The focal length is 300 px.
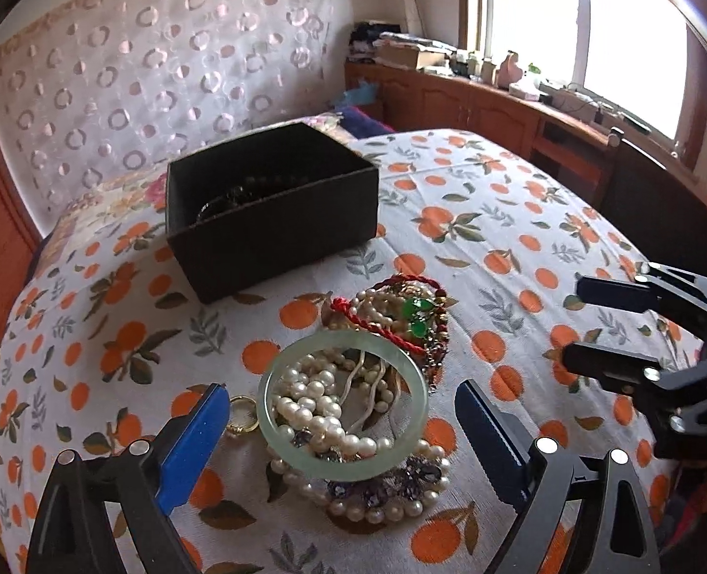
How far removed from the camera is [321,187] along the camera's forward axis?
0.507 ft

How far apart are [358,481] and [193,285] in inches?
5.30

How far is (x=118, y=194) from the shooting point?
856mm

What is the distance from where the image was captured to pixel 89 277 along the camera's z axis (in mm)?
191

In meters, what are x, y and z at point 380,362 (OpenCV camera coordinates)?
(0.013, 0.036, 0.137)

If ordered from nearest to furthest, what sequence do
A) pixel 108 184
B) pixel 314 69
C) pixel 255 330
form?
pixel 255 330, pixel 108 184, pixel 314 69

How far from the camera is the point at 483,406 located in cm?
8.6

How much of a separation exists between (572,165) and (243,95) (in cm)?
190.2

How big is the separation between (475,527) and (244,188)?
0.277 metres

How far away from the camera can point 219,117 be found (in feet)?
5.192

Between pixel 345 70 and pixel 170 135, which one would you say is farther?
pixel 345 70

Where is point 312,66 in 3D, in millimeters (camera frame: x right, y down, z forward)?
(-265, -1538, 1625)

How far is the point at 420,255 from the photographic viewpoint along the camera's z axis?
0.651 ft

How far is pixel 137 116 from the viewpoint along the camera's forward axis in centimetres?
123.7

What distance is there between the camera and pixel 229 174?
9.01 inches

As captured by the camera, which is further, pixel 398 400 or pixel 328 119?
pixel 328 119

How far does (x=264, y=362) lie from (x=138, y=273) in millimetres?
143
